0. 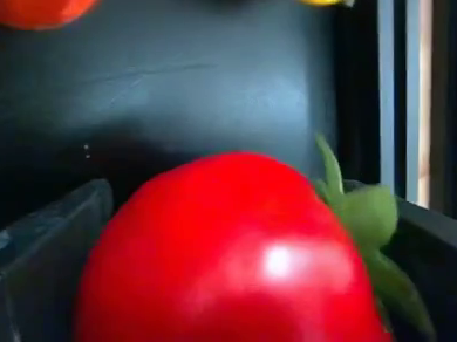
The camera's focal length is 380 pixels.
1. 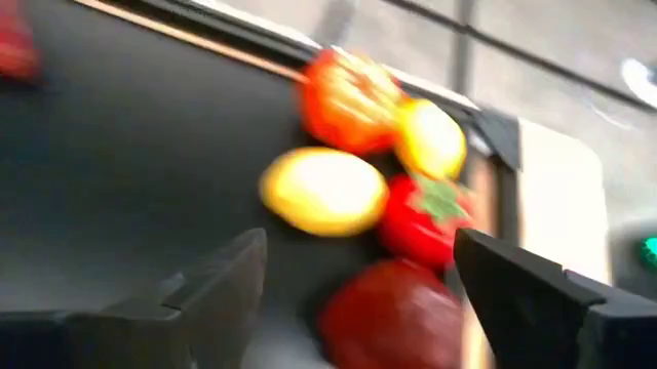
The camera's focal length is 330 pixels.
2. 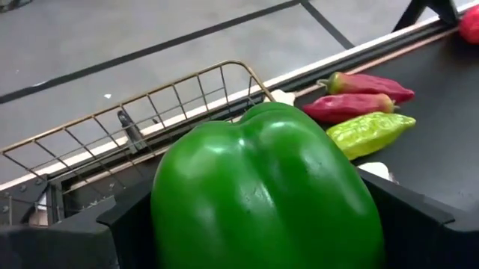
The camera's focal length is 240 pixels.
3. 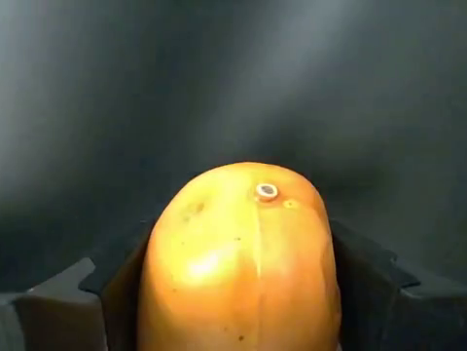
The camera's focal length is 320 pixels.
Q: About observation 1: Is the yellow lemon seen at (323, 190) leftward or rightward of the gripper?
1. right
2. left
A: 2.
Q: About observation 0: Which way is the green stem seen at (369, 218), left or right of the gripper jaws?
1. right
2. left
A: 1.
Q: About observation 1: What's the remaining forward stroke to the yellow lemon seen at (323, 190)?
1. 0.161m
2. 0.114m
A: 2.
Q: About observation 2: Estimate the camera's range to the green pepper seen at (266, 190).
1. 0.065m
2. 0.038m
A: 1.
